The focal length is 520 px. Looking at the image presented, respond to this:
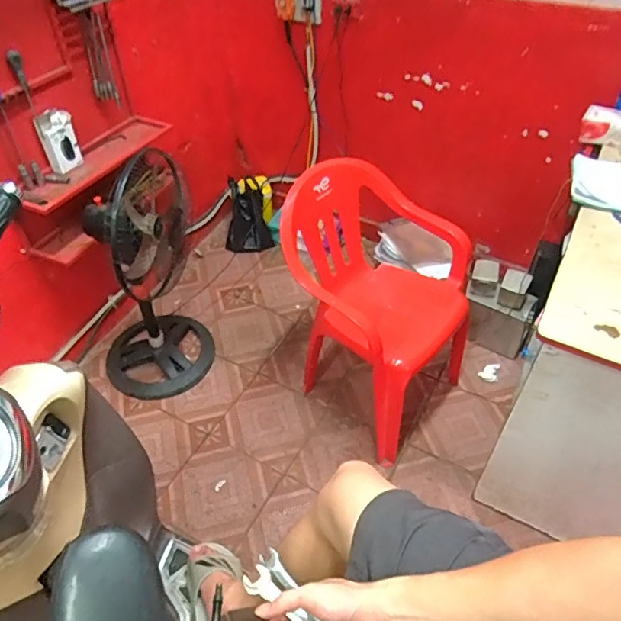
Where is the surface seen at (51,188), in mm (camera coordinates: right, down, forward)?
(-830, -390, 1678)

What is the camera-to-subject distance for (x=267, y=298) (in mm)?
2272

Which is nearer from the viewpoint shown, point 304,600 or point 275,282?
point 304,600

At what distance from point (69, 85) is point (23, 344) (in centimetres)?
88.0

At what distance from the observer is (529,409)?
4.006ft

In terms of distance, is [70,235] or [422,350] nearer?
[422,350]

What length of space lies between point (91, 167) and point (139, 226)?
0.468 metres

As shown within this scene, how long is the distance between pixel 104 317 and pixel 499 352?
153.1 centimetres

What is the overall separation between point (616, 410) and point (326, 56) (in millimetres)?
1892

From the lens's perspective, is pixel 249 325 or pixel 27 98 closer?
pixel 27 98

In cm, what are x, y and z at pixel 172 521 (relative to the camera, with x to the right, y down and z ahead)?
(-41.3, 63.0, 156.4)

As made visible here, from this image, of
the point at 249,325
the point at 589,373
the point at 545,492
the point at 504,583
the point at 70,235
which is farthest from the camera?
the point at 249,325

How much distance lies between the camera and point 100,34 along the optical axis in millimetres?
1760

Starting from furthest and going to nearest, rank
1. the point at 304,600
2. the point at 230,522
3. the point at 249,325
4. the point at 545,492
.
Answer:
the point at 249,325 > the point at 230,522 > the point at 545,492 > the point at 304,600

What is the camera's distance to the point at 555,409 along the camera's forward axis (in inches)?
46.58

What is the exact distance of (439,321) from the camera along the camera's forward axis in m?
1.587

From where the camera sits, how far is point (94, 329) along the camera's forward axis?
205.3cm

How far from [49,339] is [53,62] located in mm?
922

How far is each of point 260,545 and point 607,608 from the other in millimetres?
1285

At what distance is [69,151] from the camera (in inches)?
67.57

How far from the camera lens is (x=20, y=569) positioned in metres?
0.743

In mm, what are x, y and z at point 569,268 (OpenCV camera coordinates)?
(567, -91, 1147)

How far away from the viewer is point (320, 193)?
1.543m
